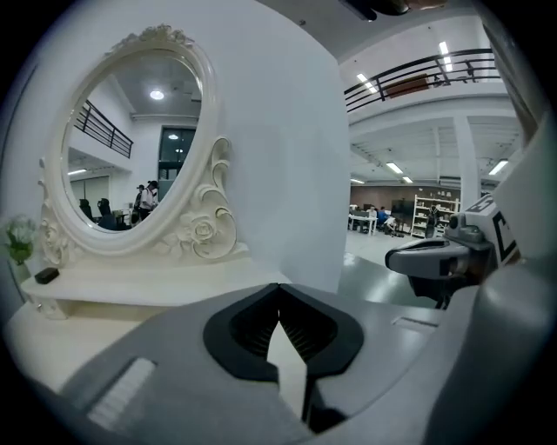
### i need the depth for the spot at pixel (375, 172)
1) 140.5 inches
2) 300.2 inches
1

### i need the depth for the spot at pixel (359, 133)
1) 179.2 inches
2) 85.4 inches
2

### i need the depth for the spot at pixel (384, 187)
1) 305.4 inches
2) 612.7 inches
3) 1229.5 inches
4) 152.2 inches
4

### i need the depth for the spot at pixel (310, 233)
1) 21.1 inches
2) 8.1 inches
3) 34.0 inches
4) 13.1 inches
1

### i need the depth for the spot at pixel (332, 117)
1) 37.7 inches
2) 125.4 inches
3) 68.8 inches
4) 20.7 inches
4

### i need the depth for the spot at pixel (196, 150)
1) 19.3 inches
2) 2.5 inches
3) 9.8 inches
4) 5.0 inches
3

